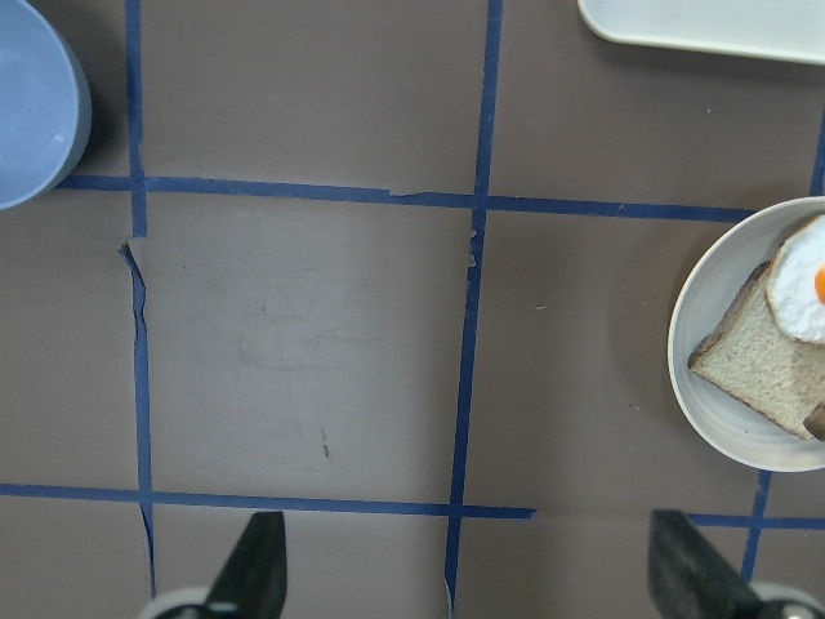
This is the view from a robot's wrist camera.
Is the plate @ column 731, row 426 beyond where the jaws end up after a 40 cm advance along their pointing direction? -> no
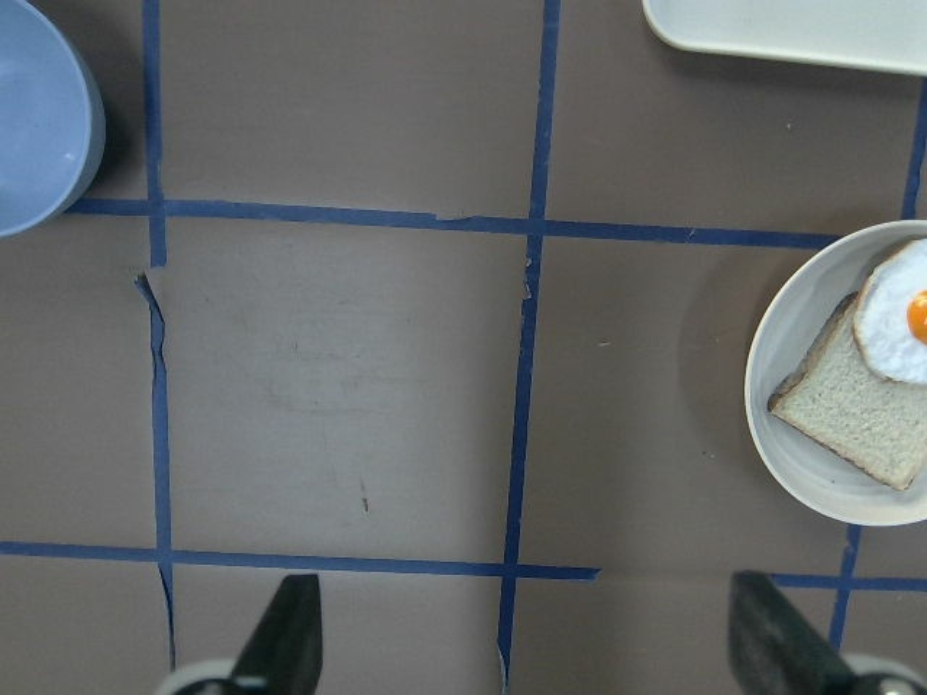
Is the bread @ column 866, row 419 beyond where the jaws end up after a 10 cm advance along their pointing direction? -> yes
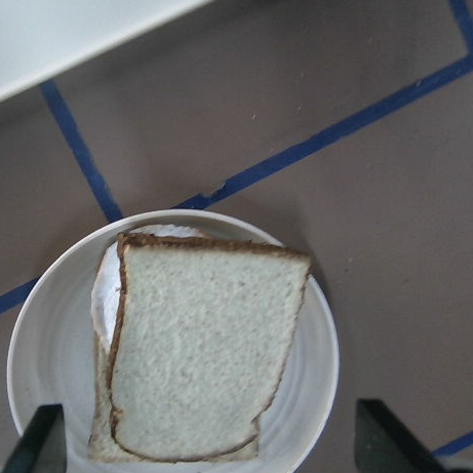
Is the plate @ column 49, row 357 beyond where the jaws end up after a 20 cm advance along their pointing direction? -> no
